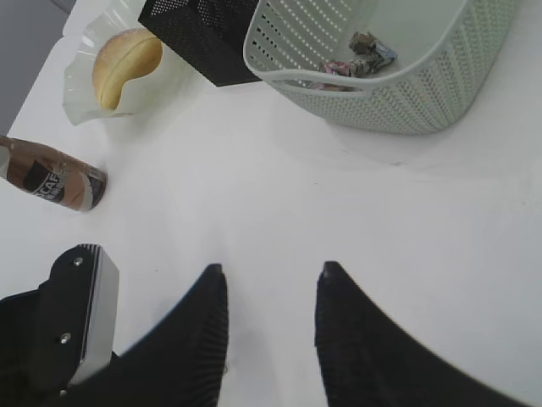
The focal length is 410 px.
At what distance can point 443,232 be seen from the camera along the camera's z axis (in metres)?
0.261

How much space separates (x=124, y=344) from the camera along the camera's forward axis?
0.388 metres

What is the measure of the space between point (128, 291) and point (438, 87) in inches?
13.20

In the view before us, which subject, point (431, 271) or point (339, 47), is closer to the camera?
point (431, 271)

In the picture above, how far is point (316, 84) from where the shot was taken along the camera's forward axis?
0.268m

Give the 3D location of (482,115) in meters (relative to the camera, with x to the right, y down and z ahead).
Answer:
(0.138, -0.047, 0.276)

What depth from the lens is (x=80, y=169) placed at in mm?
483

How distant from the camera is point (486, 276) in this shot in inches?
9.37

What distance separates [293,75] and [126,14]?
42.8 centimetres

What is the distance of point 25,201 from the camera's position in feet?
2.047

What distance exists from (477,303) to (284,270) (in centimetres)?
13.4

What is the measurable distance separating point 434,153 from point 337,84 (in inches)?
3.83

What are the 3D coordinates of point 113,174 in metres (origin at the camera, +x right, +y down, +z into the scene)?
(-0.196, -0.016, 0.512)

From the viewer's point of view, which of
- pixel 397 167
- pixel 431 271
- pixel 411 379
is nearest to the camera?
pixel 411 379

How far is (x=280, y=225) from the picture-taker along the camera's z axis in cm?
33.6

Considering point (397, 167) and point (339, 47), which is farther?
point (339, 47)

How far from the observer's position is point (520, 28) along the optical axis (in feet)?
0.932
